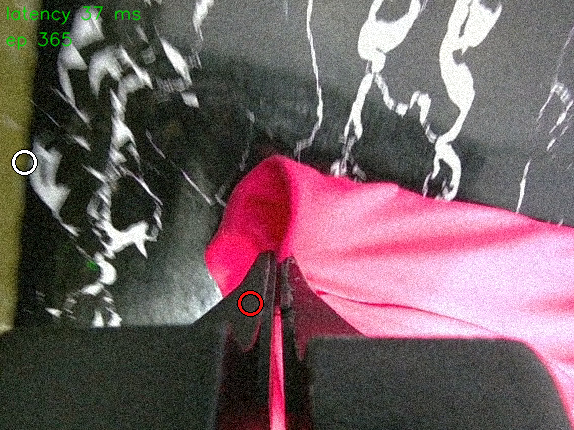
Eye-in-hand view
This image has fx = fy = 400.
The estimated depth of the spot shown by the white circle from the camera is 15.4 centimeters.
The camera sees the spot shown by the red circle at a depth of 9.7 centimeters.
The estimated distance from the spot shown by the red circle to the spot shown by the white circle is 11.7 centimeters.
